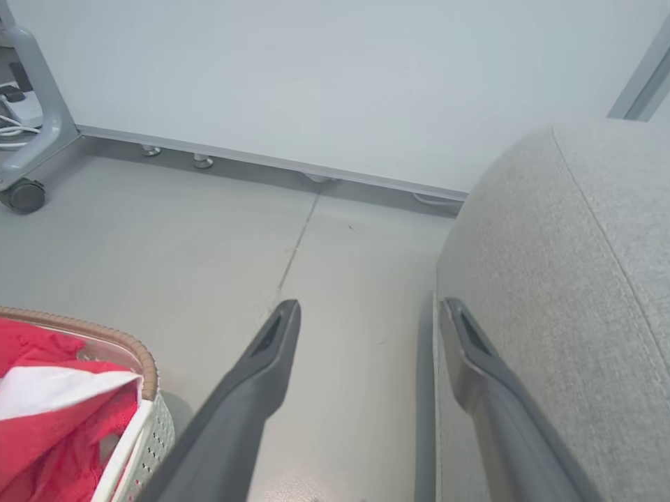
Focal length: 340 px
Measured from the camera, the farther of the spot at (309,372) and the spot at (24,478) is the spot at (309,372).
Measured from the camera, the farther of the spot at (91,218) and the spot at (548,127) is the spot at (91,218).
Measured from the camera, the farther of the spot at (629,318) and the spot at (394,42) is the spot at (394,42).
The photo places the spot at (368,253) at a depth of 60 cm.
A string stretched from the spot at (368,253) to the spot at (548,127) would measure 35 cm.
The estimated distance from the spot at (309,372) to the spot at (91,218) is 46 cm.
